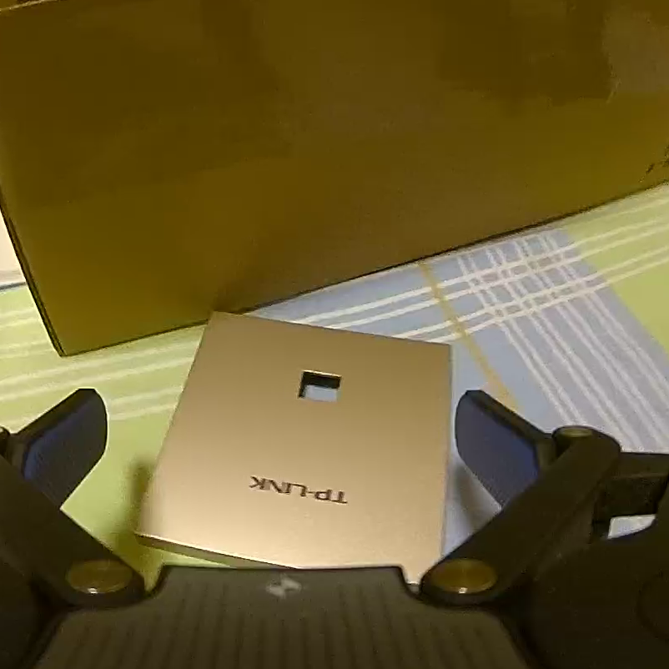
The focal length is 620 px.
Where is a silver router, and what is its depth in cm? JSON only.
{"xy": [304, 450], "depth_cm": 17.9}
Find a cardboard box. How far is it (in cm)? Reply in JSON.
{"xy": [332, 62], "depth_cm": 16.6}
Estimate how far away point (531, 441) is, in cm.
10.3
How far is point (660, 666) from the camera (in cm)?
4.0
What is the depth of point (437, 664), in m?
0.05
